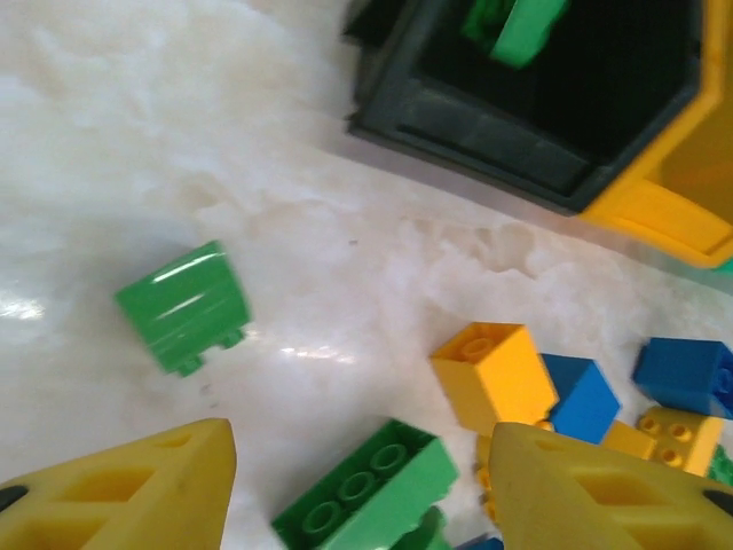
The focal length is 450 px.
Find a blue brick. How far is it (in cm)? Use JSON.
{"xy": [685, 375], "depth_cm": 24.7}
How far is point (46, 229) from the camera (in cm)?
13.6
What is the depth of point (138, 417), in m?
0.145
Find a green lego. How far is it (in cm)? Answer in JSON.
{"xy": [187, 308], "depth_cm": 13.0}
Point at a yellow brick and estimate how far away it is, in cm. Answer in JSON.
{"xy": [489, 369], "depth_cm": 17.6}
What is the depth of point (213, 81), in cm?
16.2
